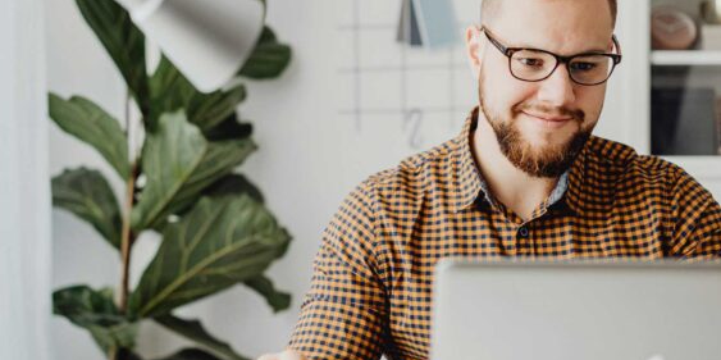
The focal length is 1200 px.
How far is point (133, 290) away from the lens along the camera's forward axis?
280 cm

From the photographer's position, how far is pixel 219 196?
9.75 ft

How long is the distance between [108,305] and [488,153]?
4.48 ft

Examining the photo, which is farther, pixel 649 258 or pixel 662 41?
pixel 662 41

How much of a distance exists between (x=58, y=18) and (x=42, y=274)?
722 mm

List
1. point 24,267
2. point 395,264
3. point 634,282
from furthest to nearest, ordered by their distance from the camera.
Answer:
point 24,267 → point 395,264 → point 634,282

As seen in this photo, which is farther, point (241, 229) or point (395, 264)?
point (241, 229)

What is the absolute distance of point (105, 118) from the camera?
287 centimetres

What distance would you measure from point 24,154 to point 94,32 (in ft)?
1.13

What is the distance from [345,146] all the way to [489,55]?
54.1 inches

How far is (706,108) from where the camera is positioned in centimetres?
310

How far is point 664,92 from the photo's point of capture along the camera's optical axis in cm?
308

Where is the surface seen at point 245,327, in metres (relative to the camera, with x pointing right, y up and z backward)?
(-0.31, -0.39, -3.15)

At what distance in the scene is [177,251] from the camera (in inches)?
110

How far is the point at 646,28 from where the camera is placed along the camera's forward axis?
3014mm

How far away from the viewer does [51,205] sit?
297cm

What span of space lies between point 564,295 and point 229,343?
2.29 metres

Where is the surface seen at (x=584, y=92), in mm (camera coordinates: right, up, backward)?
(326, 126, -1770)

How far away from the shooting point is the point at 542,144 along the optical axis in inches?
69.0

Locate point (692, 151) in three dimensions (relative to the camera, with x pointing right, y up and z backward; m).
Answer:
(0.84, 0.07, -3.08)

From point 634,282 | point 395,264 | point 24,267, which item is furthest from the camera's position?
point 24,267

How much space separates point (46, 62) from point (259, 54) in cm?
60

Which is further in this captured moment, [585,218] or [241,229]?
[241,229]
